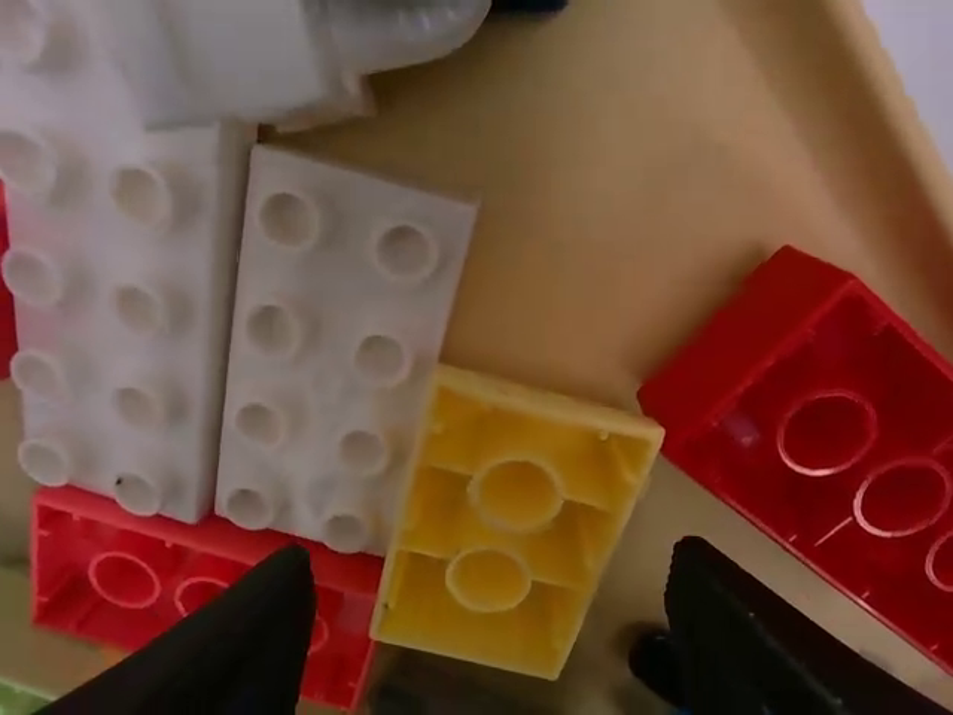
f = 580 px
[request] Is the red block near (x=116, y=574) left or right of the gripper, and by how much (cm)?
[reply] left: 6.9 centimeters
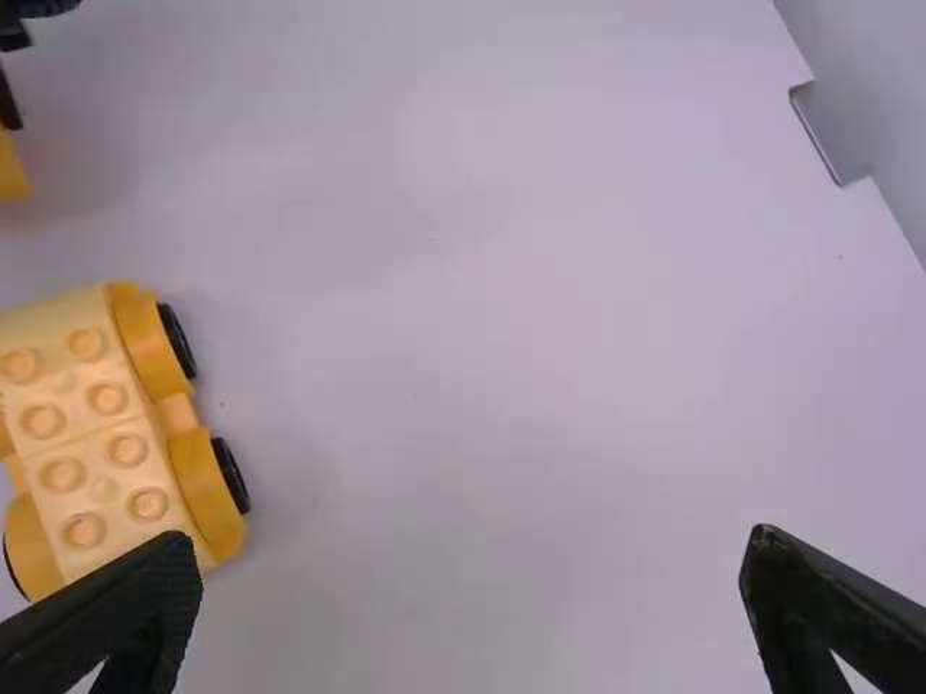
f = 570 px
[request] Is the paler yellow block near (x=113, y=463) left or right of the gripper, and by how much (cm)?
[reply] left: 9.6 centimeters
